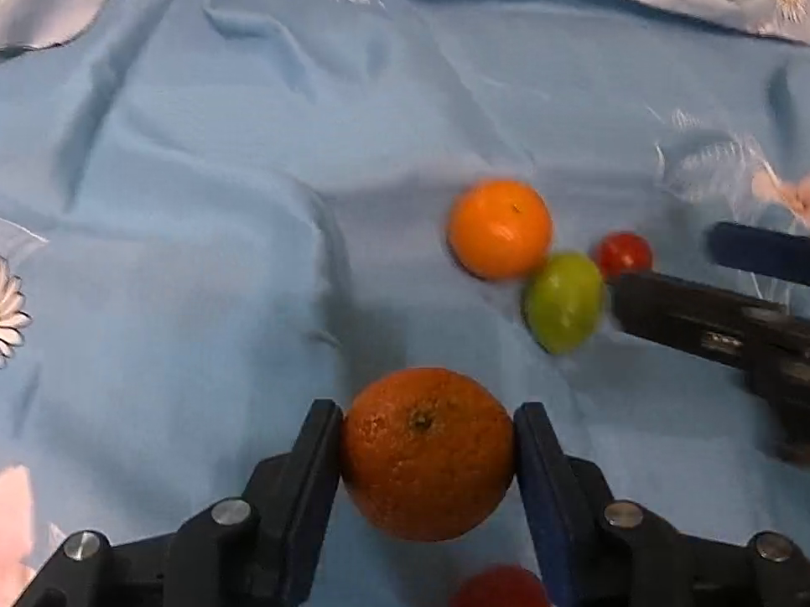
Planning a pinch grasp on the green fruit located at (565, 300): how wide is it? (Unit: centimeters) My estimate is 4.0 cm.
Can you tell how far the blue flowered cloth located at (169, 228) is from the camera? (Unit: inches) It's about 7.9 in away.
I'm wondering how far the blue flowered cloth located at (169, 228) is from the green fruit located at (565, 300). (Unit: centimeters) About 16.9 cm.
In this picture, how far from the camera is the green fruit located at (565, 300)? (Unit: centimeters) I'd say 20.1 cm.
